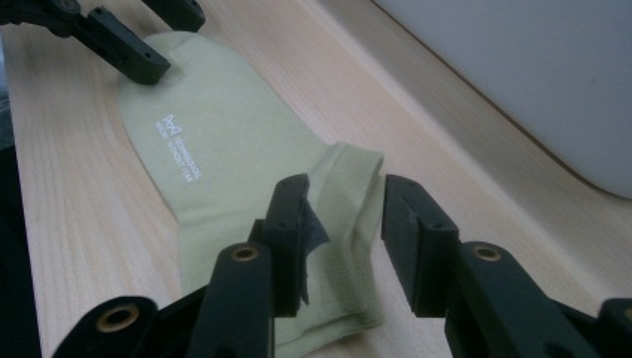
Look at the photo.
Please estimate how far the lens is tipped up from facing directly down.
Around 30 deg

